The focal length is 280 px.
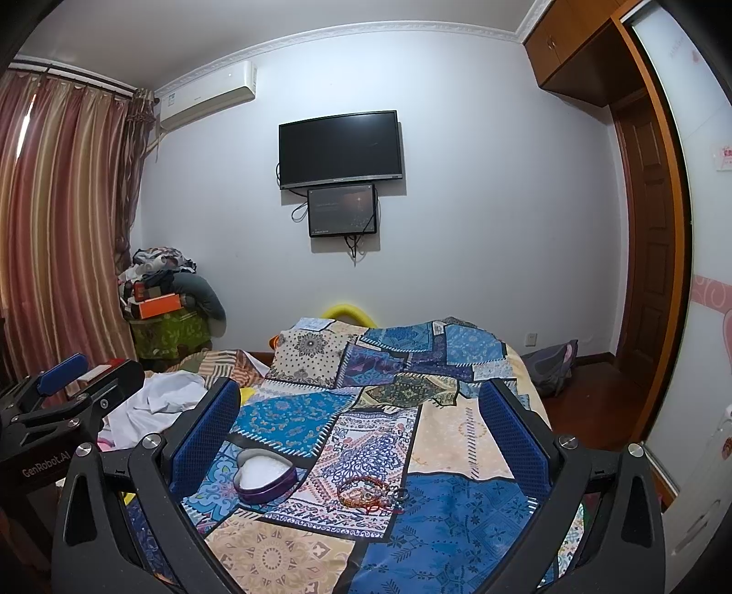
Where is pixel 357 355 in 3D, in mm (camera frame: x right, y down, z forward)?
(1, 168, 884)

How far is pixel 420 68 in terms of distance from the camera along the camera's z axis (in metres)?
1.32

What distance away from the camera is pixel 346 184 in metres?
1.52

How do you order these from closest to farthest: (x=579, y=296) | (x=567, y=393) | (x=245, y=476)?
(x=245, y=476), (x=567, y=393), (x=579, y=296)

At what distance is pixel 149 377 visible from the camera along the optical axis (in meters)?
0.90

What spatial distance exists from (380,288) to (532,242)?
101.5 centimetres

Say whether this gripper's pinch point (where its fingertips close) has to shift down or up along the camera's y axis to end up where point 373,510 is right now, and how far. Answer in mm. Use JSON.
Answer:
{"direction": "down", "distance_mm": 210}

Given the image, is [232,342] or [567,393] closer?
[567,393]

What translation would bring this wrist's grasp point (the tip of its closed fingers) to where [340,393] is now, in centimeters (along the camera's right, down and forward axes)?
(-4.2, 19.0, 55.2)

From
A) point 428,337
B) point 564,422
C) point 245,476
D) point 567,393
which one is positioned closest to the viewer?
point 245,476

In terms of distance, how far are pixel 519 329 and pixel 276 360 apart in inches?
60.17

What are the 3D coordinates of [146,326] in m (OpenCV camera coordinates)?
(-1.331, 0.154, 1.423)

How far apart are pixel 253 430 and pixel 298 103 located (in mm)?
1839

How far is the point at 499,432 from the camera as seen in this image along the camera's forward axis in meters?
0.09

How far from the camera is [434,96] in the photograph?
4.485ft

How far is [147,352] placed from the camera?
4.847ft

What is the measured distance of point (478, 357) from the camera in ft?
2.73

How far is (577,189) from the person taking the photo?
53.31 inches

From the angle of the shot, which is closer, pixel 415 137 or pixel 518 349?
pixel 415 137

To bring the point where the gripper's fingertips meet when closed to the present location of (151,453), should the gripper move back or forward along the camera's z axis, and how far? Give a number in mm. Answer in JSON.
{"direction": "back", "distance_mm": 73}

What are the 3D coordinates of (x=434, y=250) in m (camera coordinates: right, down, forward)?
(0.454, -0.304, 1.593)

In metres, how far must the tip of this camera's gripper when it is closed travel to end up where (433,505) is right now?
0.25

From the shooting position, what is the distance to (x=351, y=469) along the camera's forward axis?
35.0 centimetres

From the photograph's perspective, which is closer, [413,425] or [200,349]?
[413,425]

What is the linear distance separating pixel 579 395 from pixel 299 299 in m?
1.93

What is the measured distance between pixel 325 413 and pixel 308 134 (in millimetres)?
1548

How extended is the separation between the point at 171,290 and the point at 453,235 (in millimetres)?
1741
